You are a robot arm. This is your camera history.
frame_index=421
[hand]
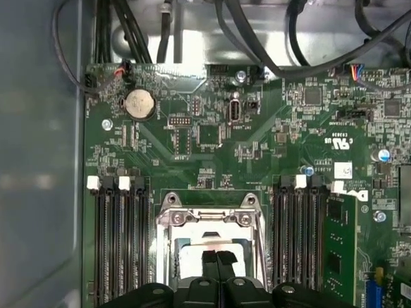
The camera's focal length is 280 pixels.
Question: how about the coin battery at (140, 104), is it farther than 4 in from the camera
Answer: yes

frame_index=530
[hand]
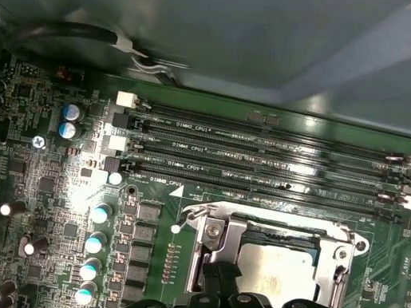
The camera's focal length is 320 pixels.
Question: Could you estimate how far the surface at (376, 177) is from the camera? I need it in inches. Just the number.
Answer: 6.7

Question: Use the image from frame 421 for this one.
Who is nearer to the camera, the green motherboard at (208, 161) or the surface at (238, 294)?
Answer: surface at (238, 294)

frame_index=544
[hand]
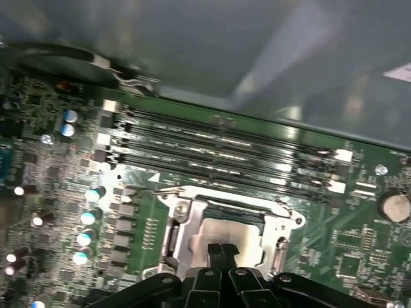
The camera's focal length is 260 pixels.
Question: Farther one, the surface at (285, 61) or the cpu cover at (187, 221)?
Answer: cpu cover at (187, 221)

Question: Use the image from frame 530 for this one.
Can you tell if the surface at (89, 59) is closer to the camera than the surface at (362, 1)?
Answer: no

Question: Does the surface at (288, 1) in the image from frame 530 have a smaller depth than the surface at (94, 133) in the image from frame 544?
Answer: yes

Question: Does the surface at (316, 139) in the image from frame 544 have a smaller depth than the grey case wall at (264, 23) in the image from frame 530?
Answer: no

